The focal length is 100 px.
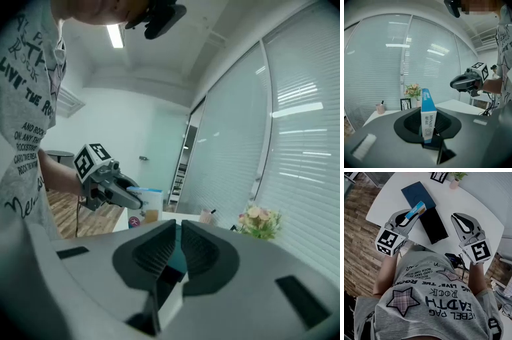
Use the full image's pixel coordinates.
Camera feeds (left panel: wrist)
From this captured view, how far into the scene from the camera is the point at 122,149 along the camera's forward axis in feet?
7.39

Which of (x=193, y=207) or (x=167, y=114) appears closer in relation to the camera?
(x=193, y=207)

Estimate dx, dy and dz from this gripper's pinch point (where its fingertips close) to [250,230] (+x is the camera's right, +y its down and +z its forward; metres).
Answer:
(0.272, 0.159, 0.147)

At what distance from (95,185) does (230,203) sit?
26.06 inches

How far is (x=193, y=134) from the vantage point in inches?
93.33

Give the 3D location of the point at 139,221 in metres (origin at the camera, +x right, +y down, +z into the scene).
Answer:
(-0.076, 0.124, 0.227)

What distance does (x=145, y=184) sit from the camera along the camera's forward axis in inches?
95.13

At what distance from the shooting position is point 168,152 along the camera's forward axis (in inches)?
92.72

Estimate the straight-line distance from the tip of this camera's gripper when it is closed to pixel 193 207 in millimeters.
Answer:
1022

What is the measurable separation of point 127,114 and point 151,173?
1.54 m

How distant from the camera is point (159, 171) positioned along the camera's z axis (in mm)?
2398

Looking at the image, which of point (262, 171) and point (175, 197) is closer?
point (262, 171)

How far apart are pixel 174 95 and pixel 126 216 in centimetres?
274.3

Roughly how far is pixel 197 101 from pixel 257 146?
6.313 feet

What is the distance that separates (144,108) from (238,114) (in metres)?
2.21

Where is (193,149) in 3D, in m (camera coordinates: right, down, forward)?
(0.349, -0.323, 1.488)

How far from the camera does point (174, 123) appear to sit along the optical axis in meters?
2.27

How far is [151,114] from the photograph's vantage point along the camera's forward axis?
2199 millimetres

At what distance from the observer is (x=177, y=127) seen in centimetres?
229.4

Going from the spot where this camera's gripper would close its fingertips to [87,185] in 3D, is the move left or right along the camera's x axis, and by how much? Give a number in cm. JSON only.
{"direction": "left", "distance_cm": 18.3}

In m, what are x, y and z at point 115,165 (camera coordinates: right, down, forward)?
(-0.146, -0.012, 0.255)

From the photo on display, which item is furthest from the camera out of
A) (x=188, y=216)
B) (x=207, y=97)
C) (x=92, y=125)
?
(x=92, y=125)

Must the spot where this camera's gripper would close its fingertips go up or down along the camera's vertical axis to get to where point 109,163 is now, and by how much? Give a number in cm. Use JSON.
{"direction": "up", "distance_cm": 7.2}

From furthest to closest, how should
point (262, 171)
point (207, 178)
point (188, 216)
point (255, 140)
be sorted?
1. point (207, 178)
2. point (188, 216)
3. point (255, 140)
4. point (262, 171)

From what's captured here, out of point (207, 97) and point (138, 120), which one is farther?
point (138, 120)

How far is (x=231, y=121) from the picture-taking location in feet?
2.25

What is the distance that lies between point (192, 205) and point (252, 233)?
83.9cm
